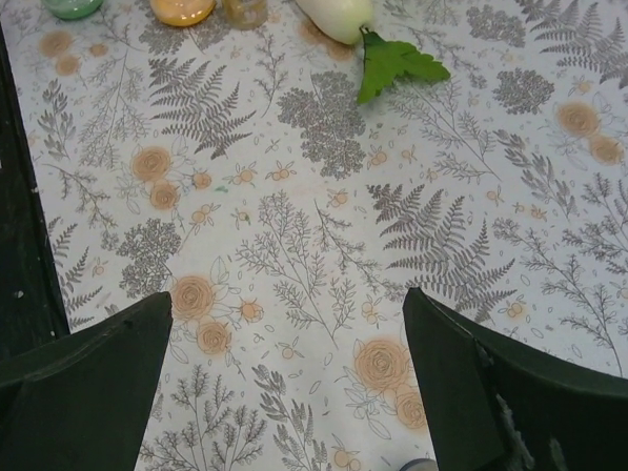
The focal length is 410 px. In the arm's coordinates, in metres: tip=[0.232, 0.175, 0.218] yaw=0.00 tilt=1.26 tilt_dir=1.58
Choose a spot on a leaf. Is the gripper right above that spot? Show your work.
Leaf: pixel (390, 60)
Where the gripper would land: (300, 366)
Offset right in the image ≈ 0.090 m
Offset up in the image ≈ 0.283 m
Image right, in the arm's axes = (cos(yaw), sin(yaw)) = (cos(0.00), sin(0.00)) = (1.000, 0.000)
Image up, in the arm's axes = (-sin(yaw), cos(yaw)) = (0.000, 1.000)
Move = offset right · image right + offset up · image up = 0.090 · (1.000, 0.000) + 0.283 · (0.000, 1.000) = (0.090, 0.283) m
New position = tip + move = (0.232, 0.175) + (0.090, 0.283) = (0.322, 0.458) m
Length of the move = √(0.090² + 0.283²) = 0.297 m
Lined up (within 0.02 m)? 0.297 ≥ 0.02, so no
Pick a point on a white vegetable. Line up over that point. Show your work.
White vegetable: pixel (339, 13)
Where the gripper would land: (300, 366)
Offset right in the image ≈ 0.042 m
Offset up in the image ≈ 0.339 m
Image right, in the arm's axes = (cos(yaw), sin(yaw)) = (cos(0.00), sin(0.00)) = (1.000, 0.000)
Image up, in the arm's axes = (-sin(yaw), cos(yaw)) = (0.000, 1.000)
Move = offset right · image right + offset up · image up = 0.042 · (1.000, 0.000) + 0.339 · (0.000, 1.000) = (0.042, 0.339) m
New position = tip + move = (0.232, 0.175) + (0.042, 0.339) = (0.274, 0.514) m
Length of the move = √(0.042² + 0.339²) = 0.342 m
Already lined up (within 0.02 m)? 0.342 ≥ 0.02, so no
